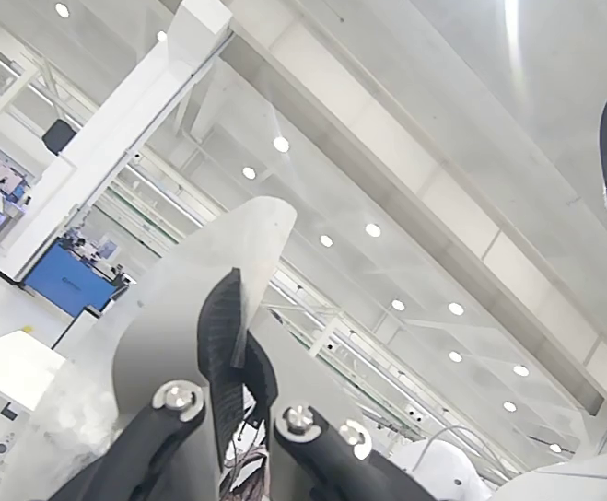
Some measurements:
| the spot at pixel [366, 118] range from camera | 8.2 metres |
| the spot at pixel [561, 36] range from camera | 6.6 metres |
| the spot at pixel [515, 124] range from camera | 7.8 metres |
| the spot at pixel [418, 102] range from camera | 8.4 metres |
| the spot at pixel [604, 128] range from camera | 0.3 metres |
